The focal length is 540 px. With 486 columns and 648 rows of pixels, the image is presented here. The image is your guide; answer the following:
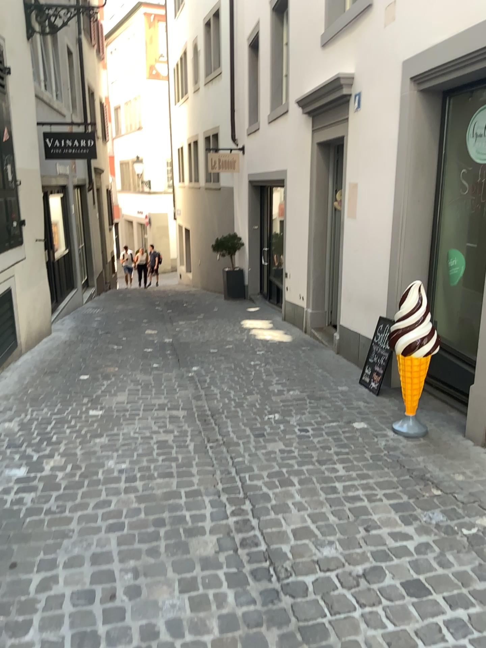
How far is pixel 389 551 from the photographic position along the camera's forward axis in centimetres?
217

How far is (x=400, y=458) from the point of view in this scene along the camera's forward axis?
9.87 ft

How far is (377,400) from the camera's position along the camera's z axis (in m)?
4.08

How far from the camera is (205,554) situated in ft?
7.19

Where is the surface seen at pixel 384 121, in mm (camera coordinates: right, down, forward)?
(1140, -1625, 4375)

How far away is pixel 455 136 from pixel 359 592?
3384 millimetres

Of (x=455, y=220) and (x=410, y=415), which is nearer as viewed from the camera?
(x=410, y=415)

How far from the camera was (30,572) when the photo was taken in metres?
2.10

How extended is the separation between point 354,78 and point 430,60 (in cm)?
143

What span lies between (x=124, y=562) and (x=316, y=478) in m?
1.09

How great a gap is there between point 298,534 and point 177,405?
197 centimetres

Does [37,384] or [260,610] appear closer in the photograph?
[260,610]

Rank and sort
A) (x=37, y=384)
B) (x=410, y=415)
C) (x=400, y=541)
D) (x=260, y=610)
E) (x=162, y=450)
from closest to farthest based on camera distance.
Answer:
1. (x=260, y=610)
2. (x=400, y=541)
3. (x=162, y=450)
4. (x=410, y=415)
5. (x=37, y=384)

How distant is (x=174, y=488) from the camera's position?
2730mm

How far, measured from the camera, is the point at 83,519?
2.45m

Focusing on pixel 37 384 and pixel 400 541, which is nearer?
pixel 400 541

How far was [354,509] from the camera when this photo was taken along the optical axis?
2490 mm

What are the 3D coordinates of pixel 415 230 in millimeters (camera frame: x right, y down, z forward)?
(1296, -695, 4090)

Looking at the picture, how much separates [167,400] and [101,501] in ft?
5.42

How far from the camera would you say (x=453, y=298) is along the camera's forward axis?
13.7 feet

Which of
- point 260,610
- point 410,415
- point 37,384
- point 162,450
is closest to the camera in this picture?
point 260,610

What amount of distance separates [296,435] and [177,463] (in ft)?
2.66

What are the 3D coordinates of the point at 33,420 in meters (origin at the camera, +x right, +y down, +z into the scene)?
(-1.45, 0.68, 3.72)
